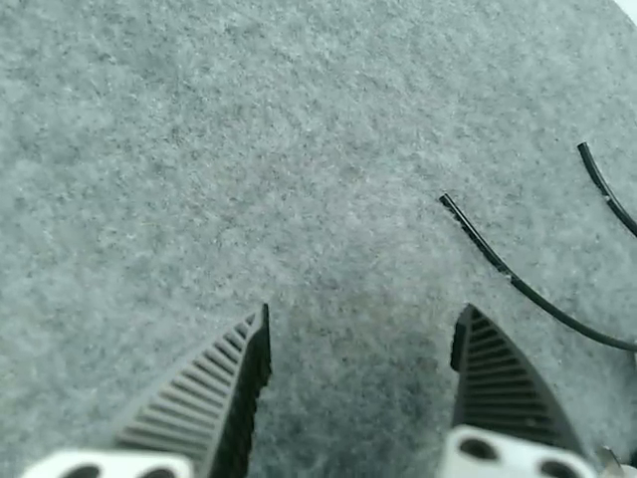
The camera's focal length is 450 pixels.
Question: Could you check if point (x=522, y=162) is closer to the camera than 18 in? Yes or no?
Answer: Yes.

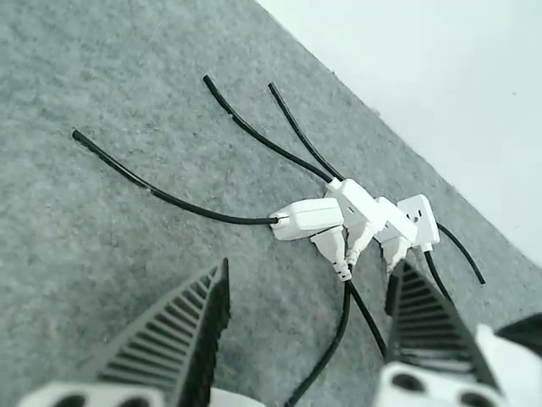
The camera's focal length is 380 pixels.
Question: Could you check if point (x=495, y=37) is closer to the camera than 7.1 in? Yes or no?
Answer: No.

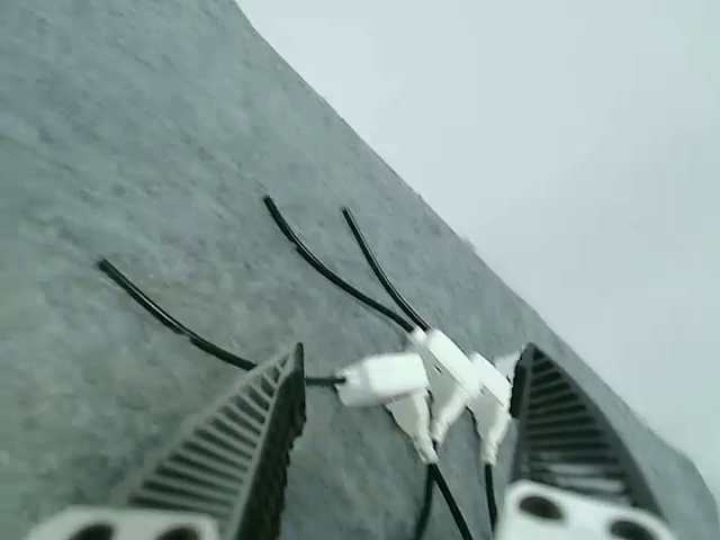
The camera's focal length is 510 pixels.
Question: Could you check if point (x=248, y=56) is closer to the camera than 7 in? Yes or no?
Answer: No.

